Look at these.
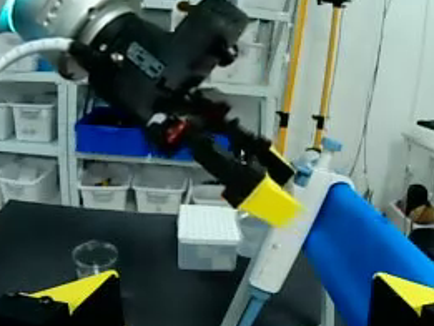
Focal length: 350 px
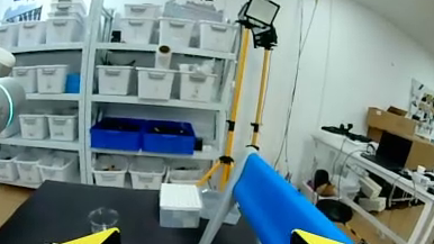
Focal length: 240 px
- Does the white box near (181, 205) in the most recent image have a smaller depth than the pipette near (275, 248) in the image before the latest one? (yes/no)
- No.
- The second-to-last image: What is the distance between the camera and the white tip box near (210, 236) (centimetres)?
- 57.3 cm.
